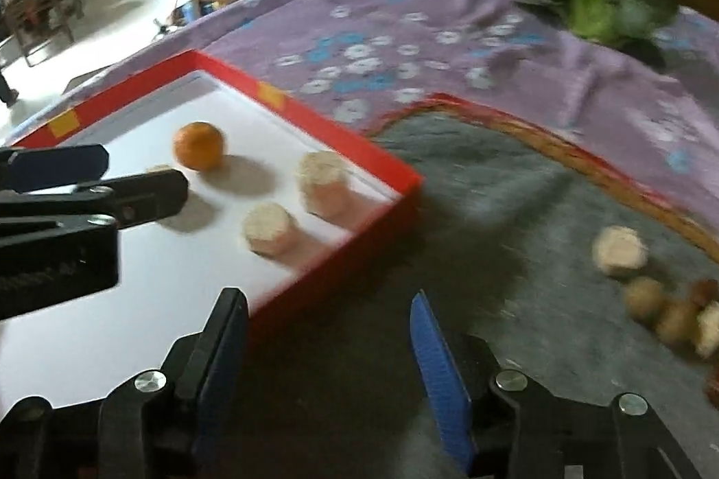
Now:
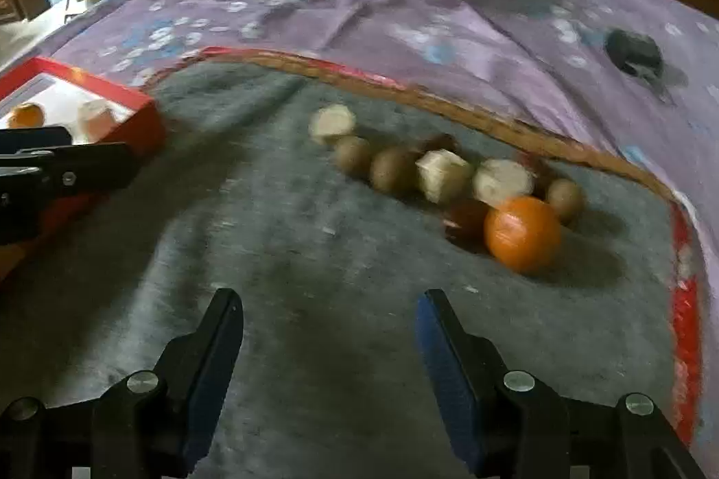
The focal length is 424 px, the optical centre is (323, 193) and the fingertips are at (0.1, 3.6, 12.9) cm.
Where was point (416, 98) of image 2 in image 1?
[678, 222]
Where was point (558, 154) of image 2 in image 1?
out of view
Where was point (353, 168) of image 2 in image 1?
[643, 313]
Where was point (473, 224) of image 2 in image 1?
out of view
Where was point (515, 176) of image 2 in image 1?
out of view
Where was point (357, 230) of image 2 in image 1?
[638, 382]
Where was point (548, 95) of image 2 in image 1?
out of view
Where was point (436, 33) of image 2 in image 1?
[680, 135]
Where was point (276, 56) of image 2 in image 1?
[531, 130]
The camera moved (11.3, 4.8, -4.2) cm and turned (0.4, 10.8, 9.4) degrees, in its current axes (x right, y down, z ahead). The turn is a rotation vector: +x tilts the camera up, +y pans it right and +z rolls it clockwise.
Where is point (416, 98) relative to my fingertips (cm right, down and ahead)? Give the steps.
Same point in image 1: (678, 222)
Lens distortion: too large to triangulate
Depth ≈ 26.4 cm
Right of the camera ≈ 6.0 cm
Down from the camera ≈ -6.1 cm
Offset = (right, down, depth) - fingertips = (6.0, -6.1, 26.4) - (0.1, 3.6, 12.9) = (5.9, -9.7, 13.5) cm
If I closed now, would that point be between the fingertips? no
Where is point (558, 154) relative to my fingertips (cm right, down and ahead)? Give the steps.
Same point in image 1: out of view, so can't triangulate
Depth ≈ 22.0 cm
Right of the camera ≈ 13.7 cm
Down from the camera ≈ -2.3 cm
Offset = (right, down, depth) - fingertips = (13.7, -2.3, 22.0) - (0.1, 3.6, 12.9) = (13.6, -5.9, 9.1) cm
If I closed now, would that point be between the fingertips? no
